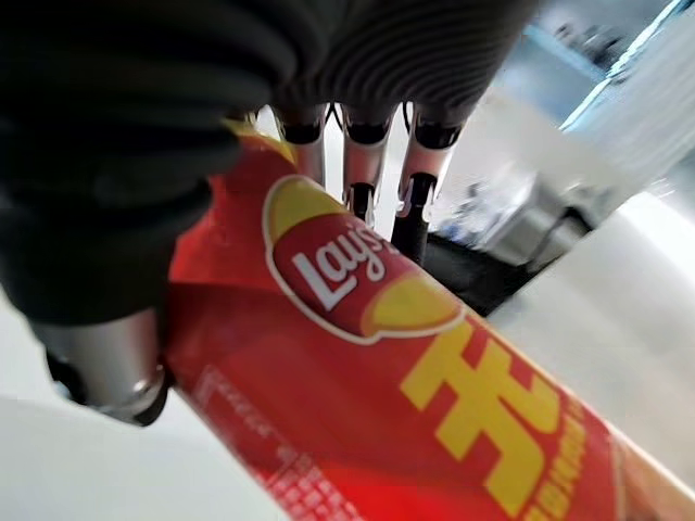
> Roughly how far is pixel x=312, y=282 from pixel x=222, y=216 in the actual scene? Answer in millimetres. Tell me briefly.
A string stretched from pixel x=312, y=282 to pixel x=222, y=216 would measure 29 mm.
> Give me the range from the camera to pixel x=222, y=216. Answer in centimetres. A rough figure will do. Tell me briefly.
From the viewpoint of this photo, pixel x=222, y=216 is 9 cm away.
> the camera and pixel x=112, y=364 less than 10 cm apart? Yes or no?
Yes
